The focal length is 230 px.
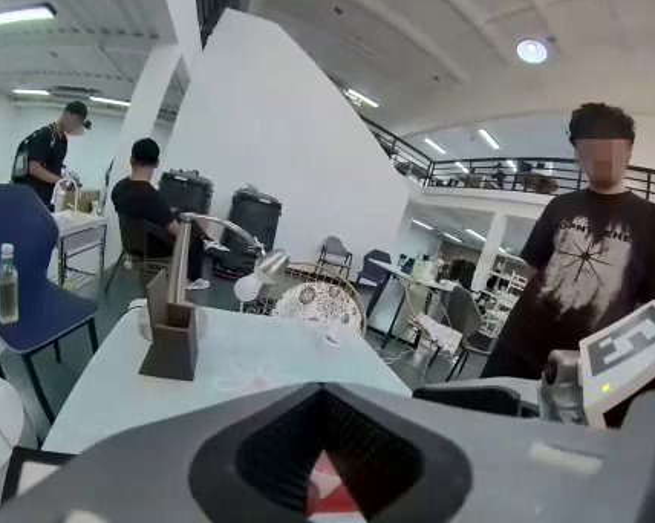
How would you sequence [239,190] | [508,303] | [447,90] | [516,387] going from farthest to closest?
[447,90] → [508,303] → [239,190] → [516,387]

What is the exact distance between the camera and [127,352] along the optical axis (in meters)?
0.301

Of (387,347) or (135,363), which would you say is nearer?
(135,363)

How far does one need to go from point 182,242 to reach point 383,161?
371.8 cm

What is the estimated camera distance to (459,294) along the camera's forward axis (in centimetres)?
169.3

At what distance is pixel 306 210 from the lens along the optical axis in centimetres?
322.7

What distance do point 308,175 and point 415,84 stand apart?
4.261 meters

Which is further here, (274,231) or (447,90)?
(447,90)

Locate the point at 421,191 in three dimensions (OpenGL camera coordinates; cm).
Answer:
(225.2, 167.0, -524.4)

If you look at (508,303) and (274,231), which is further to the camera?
(508,303)

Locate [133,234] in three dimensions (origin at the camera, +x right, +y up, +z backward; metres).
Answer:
(-1.295, 0.190, -1.268)

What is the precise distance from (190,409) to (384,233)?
3845 millimetres

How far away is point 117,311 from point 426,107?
22.356 feet

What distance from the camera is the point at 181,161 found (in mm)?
2425

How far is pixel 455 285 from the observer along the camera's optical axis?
1.926 m

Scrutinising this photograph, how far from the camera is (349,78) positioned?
474.3 centimetres

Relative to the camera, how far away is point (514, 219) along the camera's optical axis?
12.453 ft

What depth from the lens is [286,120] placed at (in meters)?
2.798

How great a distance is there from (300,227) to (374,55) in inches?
183.48

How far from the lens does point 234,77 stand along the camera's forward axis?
94.49 inches

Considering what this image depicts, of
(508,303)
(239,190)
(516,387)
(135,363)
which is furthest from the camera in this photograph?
(508,303)

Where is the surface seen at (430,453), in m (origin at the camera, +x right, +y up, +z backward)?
(0.029, -0.053, -0.050)

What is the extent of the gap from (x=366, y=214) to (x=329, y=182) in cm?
80.1
